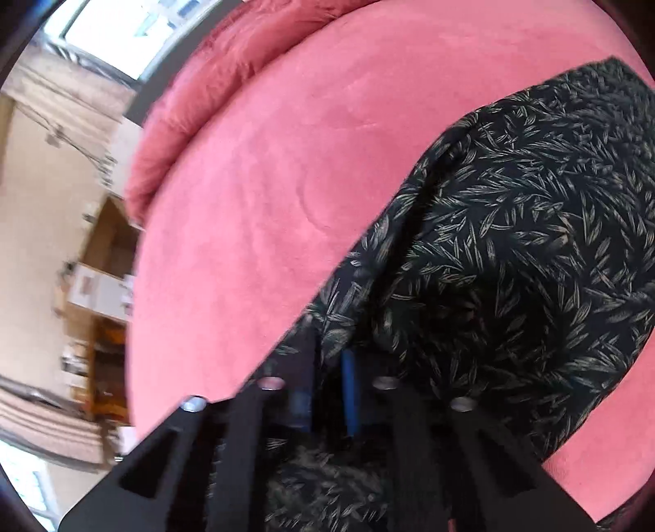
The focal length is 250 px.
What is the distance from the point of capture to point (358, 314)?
0.102 metres

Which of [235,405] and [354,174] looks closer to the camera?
[235,405]

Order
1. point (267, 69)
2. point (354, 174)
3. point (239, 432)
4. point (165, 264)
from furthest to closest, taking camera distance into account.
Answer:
1. point (267, 69)
2. point (165, 264)
3. point (354, 174)
4. point (239, 432)

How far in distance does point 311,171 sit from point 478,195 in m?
0.144

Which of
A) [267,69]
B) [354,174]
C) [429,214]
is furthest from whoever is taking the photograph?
[267,69]

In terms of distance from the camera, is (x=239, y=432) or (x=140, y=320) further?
(x=140, y=320)

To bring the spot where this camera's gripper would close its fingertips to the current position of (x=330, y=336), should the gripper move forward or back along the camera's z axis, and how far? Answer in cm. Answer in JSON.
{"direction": "back", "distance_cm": 2.9}

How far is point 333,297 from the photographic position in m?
0.109

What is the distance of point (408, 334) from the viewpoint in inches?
4.06

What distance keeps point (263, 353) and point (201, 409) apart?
11.5cm

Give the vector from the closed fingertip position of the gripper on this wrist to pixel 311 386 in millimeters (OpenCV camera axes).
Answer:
(-6, -3, -57)

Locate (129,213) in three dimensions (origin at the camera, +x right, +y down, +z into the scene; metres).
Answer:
(-0.753, -0.236, 0.725)

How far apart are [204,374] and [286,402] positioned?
7.44 inches

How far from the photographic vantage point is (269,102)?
34.1cm

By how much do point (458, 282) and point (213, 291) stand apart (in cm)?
22.2

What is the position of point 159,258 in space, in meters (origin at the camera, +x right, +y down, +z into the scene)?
(-0.314, -0.033, 0.400)

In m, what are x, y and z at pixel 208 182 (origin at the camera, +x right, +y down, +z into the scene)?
(-0.193, -0.150, 0.358)

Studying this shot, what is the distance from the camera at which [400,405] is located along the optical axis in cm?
6.1

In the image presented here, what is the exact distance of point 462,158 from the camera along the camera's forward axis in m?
0.114

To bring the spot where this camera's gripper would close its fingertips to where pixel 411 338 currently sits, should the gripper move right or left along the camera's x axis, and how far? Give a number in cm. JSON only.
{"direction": "right", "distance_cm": 3.5}

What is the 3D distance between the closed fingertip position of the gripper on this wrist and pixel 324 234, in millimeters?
79

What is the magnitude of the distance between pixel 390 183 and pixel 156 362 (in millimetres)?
368

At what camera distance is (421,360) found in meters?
0.096

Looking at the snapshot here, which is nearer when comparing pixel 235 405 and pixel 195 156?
pixel 235 405

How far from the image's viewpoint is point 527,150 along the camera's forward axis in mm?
92

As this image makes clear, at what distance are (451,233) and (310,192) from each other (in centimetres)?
12.5

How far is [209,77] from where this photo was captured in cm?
49.3
